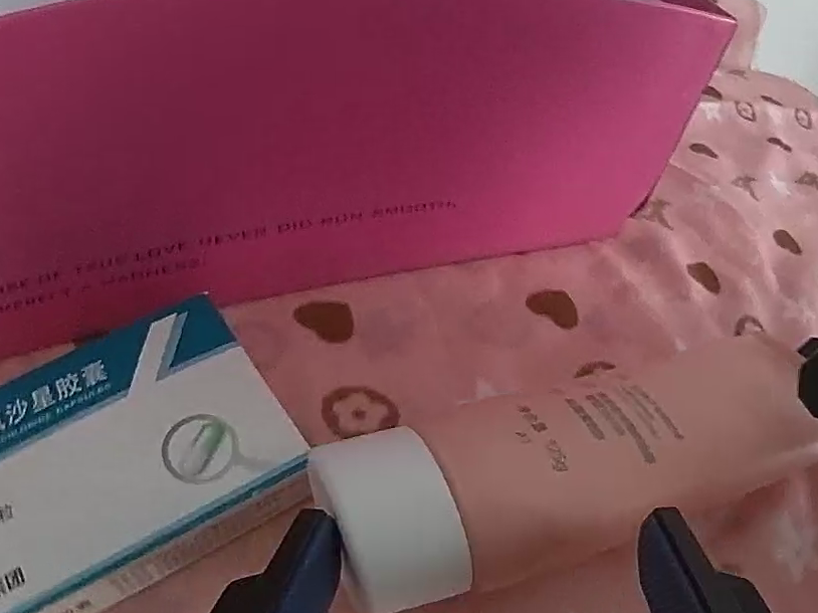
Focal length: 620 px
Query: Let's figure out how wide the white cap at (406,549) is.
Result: 2.2 cm
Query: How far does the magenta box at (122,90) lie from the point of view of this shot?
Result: 11.3 cm
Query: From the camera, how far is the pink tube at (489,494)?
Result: 11.7 cm
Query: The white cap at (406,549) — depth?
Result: 11.0 cm
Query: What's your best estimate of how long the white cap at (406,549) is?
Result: 3.5 cm
